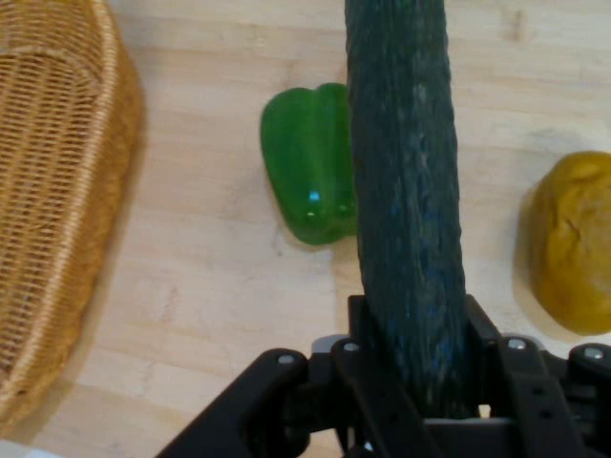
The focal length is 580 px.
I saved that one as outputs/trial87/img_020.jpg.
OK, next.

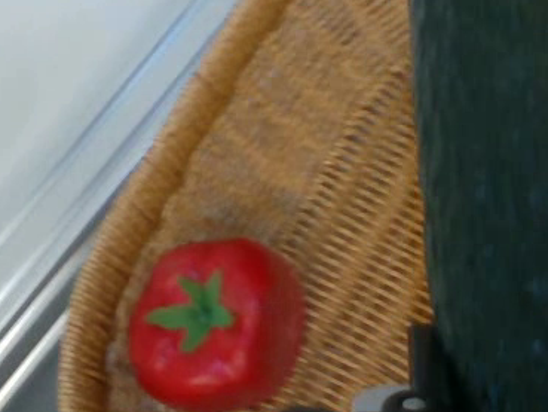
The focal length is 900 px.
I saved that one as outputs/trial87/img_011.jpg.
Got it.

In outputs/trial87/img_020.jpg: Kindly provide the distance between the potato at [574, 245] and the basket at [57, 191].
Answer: about 324 mm
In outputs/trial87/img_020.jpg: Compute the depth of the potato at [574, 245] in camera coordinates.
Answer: about 276 mm
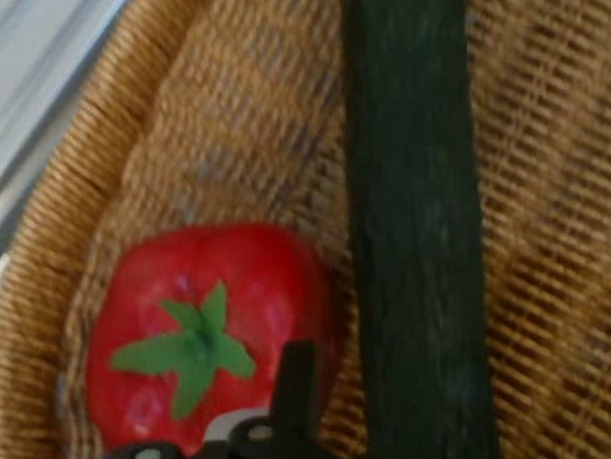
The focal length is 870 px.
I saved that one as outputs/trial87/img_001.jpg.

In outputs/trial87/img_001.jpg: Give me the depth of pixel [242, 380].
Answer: about 233 mm
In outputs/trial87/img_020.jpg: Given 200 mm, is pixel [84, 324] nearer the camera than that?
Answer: no
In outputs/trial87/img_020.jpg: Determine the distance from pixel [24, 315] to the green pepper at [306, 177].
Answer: about 212 mm
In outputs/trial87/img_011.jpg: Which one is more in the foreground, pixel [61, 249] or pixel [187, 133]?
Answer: pixel [187, 133]
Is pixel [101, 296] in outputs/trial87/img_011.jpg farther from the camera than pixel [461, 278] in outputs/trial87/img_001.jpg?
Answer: yes
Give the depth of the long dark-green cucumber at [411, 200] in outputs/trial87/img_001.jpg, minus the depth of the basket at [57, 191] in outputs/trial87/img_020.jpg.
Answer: -158 mm
